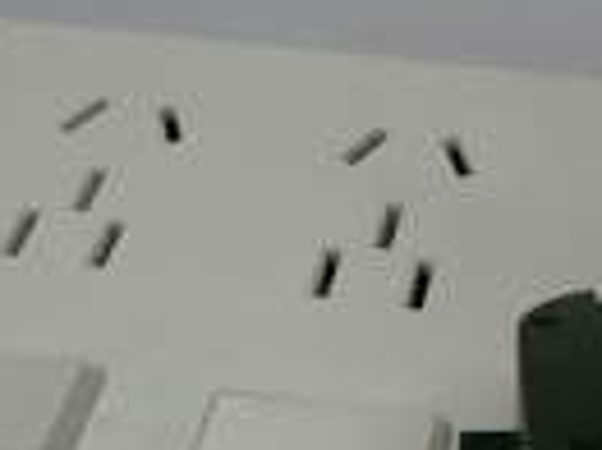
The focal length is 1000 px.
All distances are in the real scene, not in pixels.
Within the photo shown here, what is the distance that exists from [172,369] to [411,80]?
0.058 meters

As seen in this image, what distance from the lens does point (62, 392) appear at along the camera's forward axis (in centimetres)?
12.7

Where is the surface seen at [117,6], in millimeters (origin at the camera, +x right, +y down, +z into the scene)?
(-35, -44, 220)

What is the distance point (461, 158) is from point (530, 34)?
0.062m

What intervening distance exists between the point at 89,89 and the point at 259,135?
30mm

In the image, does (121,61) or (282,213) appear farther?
(121,61)

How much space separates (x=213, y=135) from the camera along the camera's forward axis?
15.5 centimetres

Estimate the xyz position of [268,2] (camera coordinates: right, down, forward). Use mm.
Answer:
(-5, -45, 213)

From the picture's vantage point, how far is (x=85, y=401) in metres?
0.128

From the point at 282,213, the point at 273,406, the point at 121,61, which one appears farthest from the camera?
the point at 121,61

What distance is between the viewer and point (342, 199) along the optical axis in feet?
0.466

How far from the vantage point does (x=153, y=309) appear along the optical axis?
0.445ft

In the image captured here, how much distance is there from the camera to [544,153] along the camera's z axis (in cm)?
14.2

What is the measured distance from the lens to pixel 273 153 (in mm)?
150

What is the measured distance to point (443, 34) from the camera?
199 millimetres

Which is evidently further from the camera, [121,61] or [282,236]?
[121,61]
